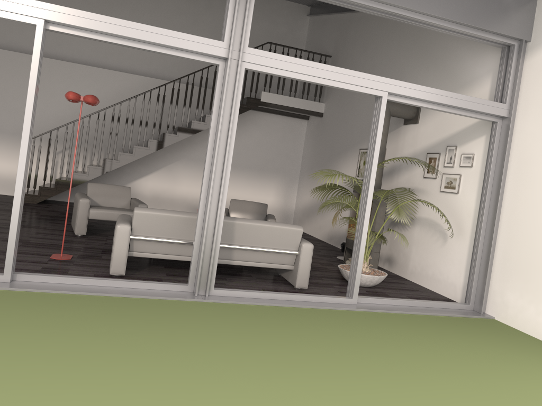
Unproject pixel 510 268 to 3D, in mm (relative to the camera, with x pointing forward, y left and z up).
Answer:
(5012, -2559, -898)

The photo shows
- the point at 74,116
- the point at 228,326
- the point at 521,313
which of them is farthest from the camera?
the point at 74,116

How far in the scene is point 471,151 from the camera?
583 centimetres

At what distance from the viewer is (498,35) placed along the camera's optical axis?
509 cm

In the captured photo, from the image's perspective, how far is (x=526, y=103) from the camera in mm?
5091

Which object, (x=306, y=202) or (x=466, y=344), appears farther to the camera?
(x=306, y=202)

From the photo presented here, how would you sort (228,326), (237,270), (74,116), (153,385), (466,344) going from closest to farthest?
(153,385)
(228,326)
(466,344)
(237,270)
(74,116)

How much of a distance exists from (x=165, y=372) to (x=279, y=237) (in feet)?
8.29

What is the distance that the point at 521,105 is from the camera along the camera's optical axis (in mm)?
5165

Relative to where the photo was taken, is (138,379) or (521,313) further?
(521,313)

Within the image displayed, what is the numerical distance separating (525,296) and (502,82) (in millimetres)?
2355

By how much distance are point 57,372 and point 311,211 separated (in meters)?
8.37

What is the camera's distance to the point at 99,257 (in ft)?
17.6

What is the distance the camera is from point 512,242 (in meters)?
5.04

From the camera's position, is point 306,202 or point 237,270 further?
point 306,202

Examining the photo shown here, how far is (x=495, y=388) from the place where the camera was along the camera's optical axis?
317 cm

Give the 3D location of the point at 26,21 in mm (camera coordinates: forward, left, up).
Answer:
(3818, 1993, 1332)

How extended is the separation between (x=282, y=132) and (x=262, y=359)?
28.8ft

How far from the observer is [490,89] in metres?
5.65

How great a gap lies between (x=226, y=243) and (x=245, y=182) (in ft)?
21.0

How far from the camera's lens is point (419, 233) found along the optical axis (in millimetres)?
6623

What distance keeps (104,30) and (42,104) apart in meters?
6.94

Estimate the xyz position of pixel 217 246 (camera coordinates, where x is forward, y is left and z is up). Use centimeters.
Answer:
(437, 50, -58)
